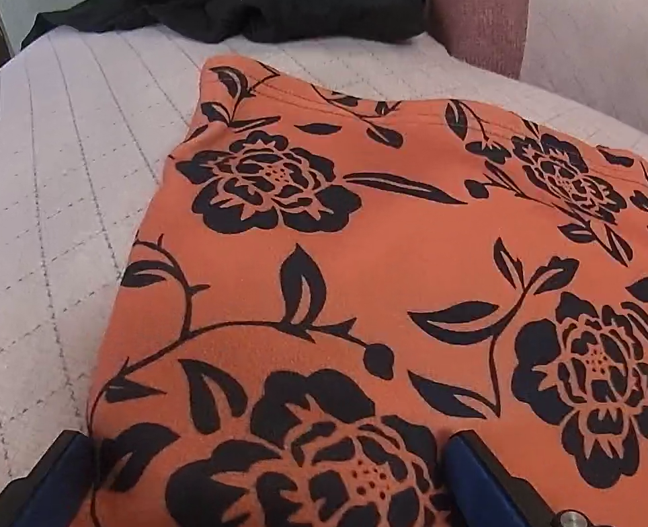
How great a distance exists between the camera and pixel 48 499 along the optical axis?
0.212 feet

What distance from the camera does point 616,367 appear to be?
0.395 feet

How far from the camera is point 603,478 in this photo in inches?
3.89

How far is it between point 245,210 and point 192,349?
59 millimetres

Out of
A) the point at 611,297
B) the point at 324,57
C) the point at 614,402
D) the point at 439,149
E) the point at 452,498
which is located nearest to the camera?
the point at 452,498

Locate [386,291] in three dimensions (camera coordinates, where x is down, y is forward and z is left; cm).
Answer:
(0.8, 13.0, -2.0)

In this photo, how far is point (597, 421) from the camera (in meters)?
0.110

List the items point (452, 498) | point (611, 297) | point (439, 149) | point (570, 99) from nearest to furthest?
point (452, 498), point (611, 297), point (439, 149), point (570, 99)

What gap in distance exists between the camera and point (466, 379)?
11.6 centimetres

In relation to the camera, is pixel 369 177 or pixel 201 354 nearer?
pixel 201 354

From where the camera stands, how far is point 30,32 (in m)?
0.426

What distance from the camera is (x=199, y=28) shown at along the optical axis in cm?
32.6

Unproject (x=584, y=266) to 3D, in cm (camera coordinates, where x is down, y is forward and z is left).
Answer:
(-0.2, 14.9, -10.9)

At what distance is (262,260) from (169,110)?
7.29 inches

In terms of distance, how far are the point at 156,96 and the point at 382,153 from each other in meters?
0.187

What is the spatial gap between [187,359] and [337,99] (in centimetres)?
17.0

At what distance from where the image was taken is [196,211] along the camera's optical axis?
148 mm

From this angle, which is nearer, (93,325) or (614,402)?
(614,402)

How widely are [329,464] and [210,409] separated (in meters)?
0.033

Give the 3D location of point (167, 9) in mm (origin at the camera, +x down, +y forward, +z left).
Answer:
(-268, 349, 147)

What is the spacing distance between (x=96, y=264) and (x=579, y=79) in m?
0.492

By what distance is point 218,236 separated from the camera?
5.45 inches

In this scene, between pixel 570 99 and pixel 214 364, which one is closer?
pixel 214 364
